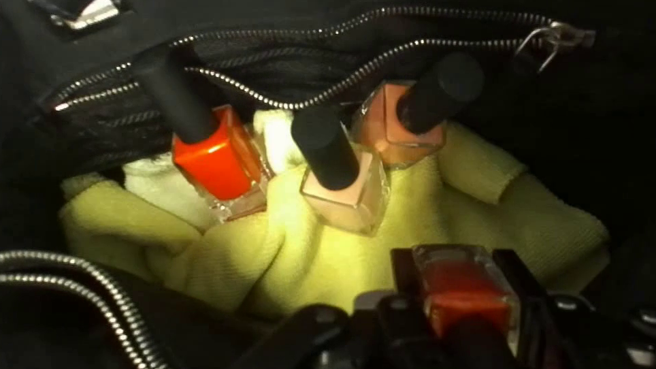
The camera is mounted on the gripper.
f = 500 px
How far away from the viewer does the pocket zip near 382,13 sit?

approximately 17.8 cm

In this picture, how far from the camera is point 153,231?

approximately 23.8 cm

i need the depth for point 441,331

approximately 12.9 cm

Distance, point 341,181 to the pocket zip near 382,13?

approximately 6.0 cm

Who is nearer to the camera, point 55,316 or point 163,278?

point 55,316

Tell me if point 168,188 is nearer to the camera than 60 cm. Reply YES or NO.

YES

What's the z-distance of point 341,181 from the camera?

approximately 18.2 cm

Not the pixel distance, the real one: how far is point 163,278 from point 168,188?

approximately 4.3 cm

